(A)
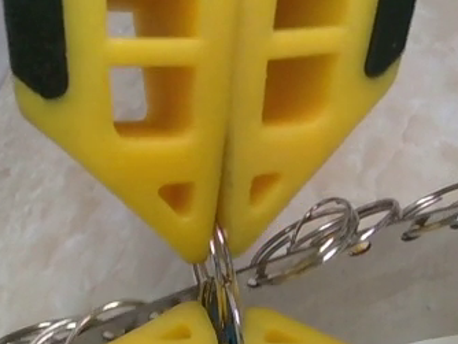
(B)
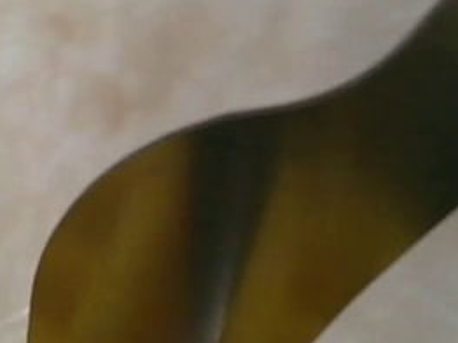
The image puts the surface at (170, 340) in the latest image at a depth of 7cm.
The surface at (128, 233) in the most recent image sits 7cm from the camera.
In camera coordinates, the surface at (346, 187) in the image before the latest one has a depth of 31cm.
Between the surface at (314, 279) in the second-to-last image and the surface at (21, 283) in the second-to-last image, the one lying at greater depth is the surface at (21, 283) in the second-to-last image.
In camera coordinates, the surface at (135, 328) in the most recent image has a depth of 7cm.
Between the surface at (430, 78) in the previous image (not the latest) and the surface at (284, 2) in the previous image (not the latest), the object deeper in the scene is the surface at (430, 78) in the previous image (not the latest).
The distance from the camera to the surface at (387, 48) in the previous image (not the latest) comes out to 7cm.
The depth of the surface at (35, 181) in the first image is 48cm.
